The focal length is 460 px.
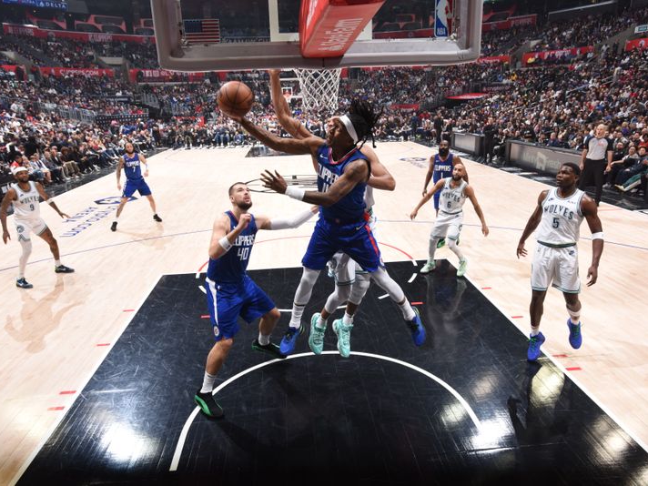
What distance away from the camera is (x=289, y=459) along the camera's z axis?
10.8ft

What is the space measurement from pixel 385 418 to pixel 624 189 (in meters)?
10.5

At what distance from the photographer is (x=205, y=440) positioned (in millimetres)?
3492

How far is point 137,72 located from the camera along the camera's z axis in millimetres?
36843

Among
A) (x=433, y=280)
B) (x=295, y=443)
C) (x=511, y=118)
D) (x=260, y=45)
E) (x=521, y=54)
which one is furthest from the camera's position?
(x=521, y=54)

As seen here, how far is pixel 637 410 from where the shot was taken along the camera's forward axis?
3.72 m

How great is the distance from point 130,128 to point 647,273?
26142mm

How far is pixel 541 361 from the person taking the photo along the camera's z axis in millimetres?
4402

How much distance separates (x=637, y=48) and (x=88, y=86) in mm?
33740

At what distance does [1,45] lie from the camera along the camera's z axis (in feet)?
100

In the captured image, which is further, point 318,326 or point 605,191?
point 605,191

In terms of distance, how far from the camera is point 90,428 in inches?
144

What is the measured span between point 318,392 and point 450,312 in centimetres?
216

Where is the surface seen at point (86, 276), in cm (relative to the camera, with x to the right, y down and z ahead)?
(-361, 50, 693)

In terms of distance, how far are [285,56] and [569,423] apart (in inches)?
156

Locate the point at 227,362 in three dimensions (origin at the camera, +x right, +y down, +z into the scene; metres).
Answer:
(-0.95, 1.18, 4.51)

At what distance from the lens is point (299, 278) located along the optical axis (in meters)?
6.64

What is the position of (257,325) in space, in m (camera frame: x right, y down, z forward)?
(-0.76, 0.94, 5.23)

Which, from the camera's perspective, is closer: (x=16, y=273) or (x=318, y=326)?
(x=318, y=326)

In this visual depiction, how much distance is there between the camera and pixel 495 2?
3472cm

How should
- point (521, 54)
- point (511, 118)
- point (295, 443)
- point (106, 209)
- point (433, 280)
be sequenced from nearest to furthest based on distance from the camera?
point (295, 443), point (433, 280), point (106, 209), point (511, 118), point (521, 54)

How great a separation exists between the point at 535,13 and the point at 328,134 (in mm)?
39648

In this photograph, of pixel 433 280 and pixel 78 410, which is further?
pixel 433 280
